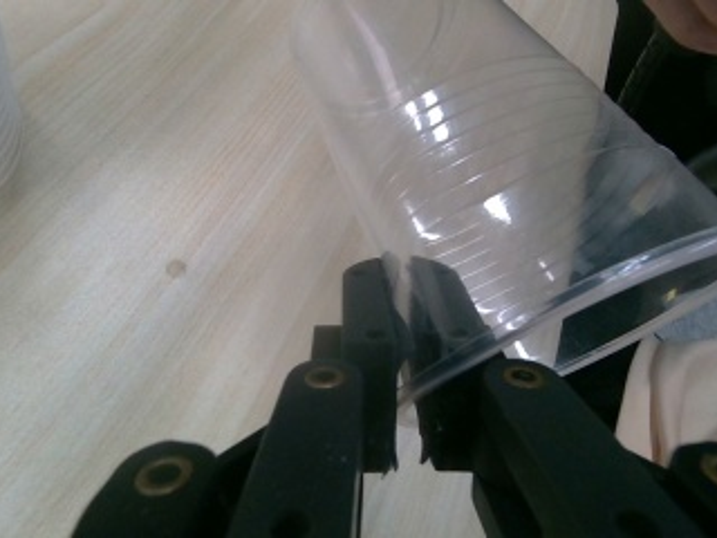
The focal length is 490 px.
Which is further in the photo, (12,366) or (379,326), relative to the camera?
(12,366)

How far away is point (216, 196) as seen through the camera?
0.174 m

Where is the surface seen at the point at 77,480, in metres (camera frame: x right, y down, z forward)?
(-0.074, 0.056, 0.125)

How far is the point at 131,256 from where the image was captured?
0.153 metres

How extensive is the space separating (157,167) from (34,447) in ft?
0.309

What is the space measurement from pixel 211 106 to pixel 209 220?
50mm

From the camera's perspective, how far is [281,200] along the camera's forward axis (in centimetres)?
18.4

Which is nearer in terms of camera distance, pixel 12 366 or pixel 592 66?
pixel 12 366

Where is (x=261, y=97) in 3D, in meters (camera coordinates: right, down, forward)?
(-0.040, -0.071, 0.199)

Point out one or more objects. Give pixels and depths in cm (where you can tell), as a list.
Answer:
- desk [155, 279]: 15.3 cm
- clear cup [503, 169]

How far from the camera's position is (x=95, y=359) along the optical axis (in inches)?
5.41

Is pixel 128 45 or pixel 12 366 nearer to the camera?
pixel 12 366

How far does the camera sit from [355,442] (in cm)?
5.8

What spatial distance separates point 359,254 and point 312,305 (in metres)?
0.030

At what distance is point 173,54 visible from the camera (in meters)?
0.189

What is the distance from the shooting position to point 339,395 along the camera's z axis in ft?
0.222

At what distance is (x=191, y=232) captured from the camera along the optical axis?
164mm

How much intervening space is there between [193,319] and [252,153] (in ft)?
0.230
